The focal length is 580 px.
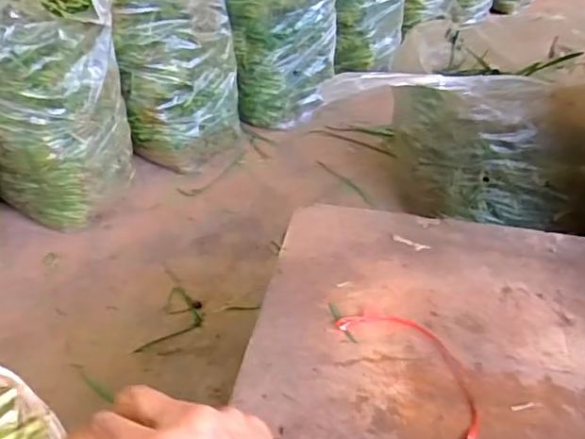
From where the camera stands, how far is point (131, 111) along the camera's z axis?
4.412 feet

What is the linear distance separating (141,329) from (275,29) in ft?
2.690

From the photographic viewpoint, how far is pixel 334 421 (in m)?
0.514

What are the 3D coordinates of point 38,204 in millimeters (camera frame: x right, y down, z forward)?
(-538, -31, 1220)

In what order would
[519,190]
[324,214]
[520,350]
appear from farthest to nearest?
1. [519,190]
2. [324,214]
3. [520,350]

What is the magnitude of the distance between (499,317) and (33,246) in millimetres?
1006

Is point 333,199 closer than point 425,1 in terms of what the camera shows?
Yes

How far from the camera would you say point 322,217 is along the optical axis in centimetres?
75.3

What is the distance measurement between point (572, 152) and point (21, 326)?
3.490 ft

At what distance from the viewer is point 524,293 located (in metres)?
0.642

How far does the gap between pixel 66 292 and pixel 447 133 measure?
79.8 centimetres

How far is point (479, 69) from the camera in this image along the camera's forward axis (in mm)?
1283

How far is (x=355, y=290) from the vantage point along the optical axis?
0.656 meters

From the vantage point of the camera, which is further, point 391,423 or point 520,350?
point 520,350

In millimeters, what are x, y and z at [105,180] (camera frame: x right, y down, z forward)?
(-401, -82, 1242)

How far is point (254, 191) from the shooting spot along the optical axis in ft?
4.681

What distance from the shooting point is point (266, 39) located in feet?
4.843

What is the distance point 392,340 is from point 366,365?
44 millimetres

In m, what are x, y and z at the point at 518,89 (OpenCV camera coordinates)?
(0.408, -0.234, 1.078)

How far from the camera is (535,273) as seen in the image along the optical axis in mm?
667

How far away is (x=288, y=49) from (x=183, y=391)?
931 millimetres

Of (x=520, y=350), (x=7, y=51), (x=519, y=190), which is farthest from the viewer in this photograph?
(x=519, y=190)

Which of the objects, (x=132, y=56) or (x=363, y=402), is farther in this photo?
(x=132, y=56)
